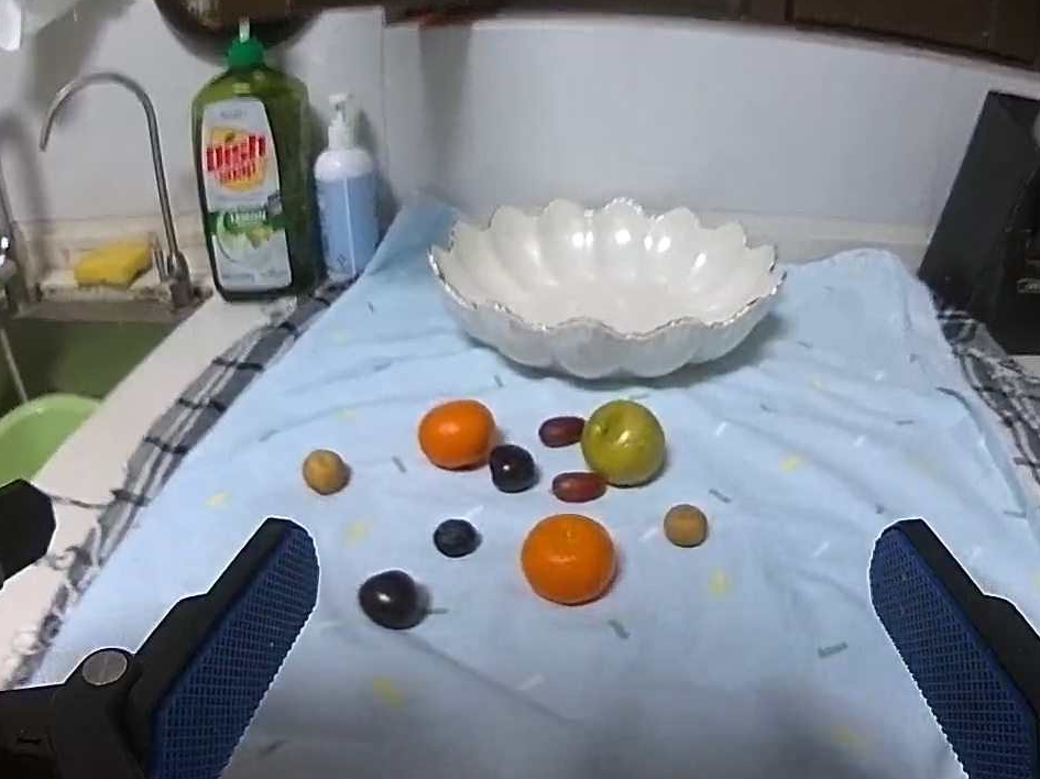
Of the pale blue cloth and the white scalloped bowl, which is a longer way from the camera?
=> The white scalloped bowl
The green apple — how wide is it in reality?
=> 4.9 cm
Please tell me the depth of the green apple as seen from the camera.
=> 37.2 cm
